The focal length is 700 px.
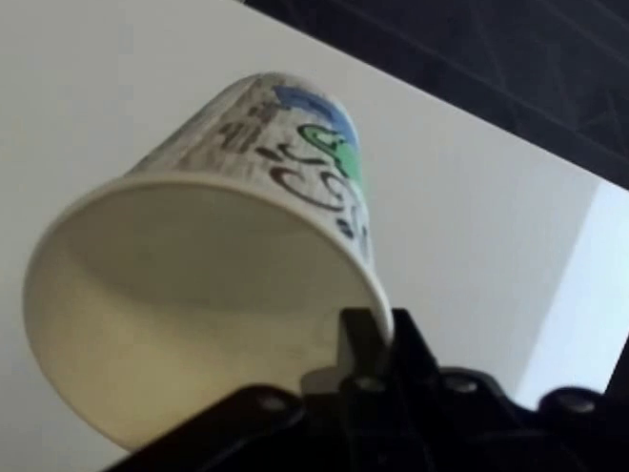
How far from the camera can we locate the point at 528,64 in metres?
1.731

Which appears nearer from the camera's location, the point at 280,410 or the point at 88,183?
the point at 280,410

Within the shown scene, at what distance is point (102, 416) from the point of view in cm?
16.9

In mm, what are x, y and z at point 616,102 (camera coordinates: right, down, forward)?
(792, -350, 1970)

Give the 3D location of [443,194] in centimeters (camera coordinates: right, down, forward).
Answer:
(8.5, -2.7, 48.0)

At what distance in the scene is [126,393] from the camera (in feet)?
0.577

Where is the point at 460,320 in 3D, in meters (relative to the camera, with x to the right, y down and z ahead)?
(0.107, 0.064, 0.530)

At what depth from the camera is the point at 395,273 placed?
18.70 inches

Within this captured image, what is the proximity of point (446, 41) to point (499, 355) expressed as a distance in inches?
44.36

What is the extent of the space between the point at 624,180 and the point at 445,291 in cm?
178.3

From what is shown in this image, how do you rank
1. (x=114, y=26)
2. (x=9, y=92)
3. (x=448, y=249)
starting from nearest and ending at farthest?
1. (x=9, y=92)
2. (x=114, y=26)
3. (x=448, y=249)

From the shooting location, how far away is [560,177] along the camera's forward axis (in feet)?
1.811

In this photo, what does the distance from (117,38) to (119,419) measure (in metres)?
0.207

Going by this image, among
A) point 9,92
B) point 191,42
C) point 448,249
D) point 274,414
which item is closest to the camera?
point 274,414

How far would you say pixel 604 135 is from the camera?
6.508 ft

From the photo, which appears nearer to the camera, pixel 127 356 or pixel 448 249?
pixel 127 356

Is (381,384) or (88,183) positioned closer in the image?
(381,384)

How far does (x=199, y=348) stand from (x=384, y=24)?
4.481 ft

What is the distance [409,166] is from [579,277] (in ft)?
0.771

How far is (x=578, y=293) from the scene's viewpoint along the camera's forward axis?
0.612 m

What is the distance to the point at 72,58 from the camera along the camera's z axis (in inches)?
12.27

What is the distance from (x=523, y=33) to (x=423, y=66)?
0.978ft

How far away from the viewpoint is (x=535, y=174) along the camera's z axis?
0.531 meters
